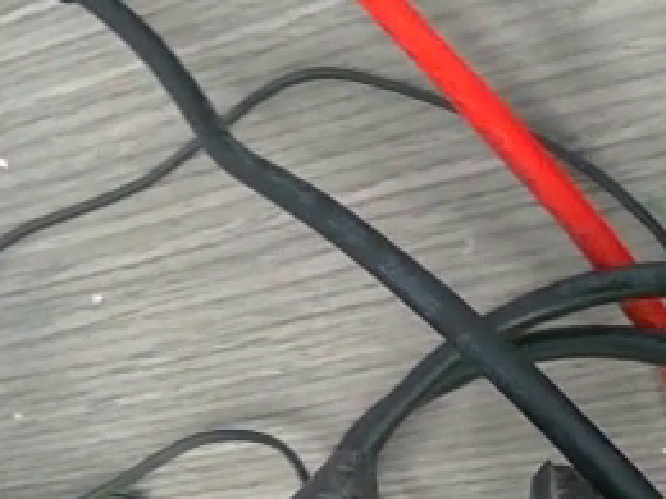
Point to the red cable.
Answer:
(480,116)

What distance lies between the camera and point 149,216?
22.8 centimetres

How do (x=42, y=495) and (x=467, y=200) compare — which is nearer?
(x=467, y=200)

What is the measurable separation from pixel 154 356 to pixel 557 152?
91 millimetres

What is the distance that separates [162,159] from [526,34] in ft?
0.25

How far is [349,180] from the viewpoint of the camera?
0.21 m

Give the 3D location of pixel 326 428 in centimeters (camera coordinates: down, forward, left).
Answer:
(3.5, 21.3, 0.1)

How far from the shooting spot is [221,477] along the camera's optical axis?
22.3 centimetres

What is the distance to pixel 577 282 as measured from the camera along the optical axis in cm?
16.3

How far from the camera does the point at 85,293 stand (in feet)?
0.77

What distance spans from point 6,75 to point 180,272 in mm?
56

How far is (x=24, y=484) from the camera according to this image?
243mm

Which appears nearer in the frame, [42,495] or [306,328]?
[306,328]

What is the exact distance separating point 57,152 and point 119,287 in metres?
0.03

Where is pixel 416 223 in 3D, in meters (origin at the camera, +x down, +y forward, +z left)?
(-0.004, 0.205, -0.016)

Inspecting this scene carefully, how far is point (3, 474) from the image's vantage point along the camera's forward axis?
0.24 metres

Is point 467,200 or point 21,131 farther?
point 21,131

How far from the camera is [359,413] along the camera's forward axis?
0.21 metres
